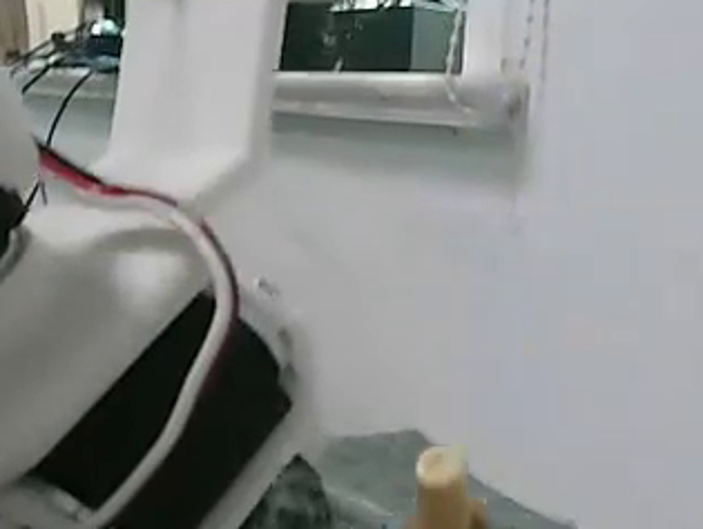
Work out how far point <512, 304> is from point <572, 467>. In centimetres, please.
Straight-line distance, point <512, 304> to point <572, 467>: 11.2 cm.
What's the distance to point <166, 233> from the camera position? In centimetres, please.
The distance from the camera to point <166, 233> is 14.2 cm.
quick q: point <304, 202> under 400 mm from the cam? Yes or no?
No
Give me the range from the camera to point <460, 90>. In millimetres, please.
The z-distance from the camera to point <460, 90> is 613 mm.
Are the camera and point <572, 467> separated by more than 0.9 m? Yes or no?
No
